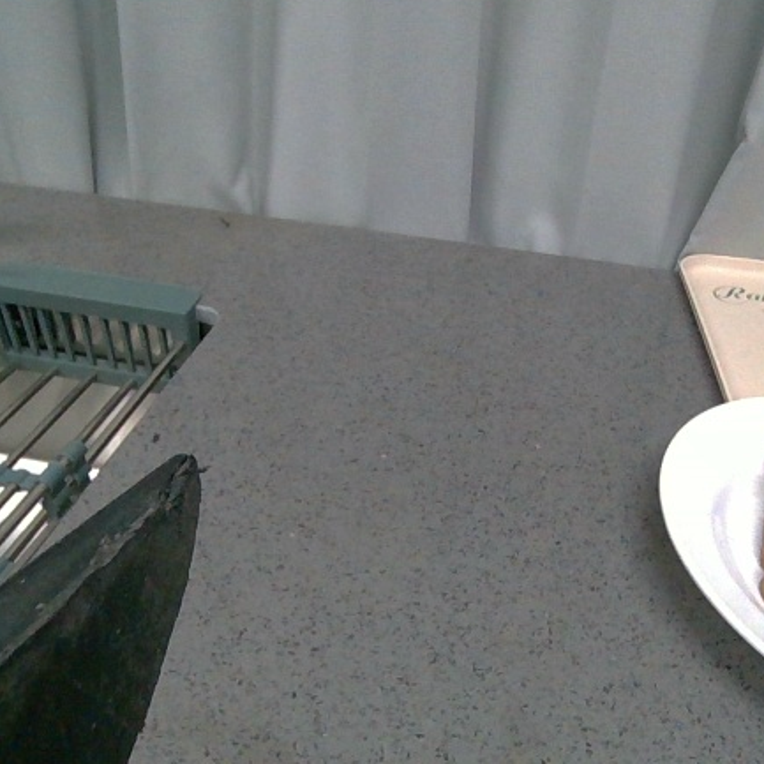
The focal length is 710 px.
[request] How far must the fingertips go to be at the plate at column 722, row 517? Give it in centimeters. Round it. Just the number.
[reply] 34
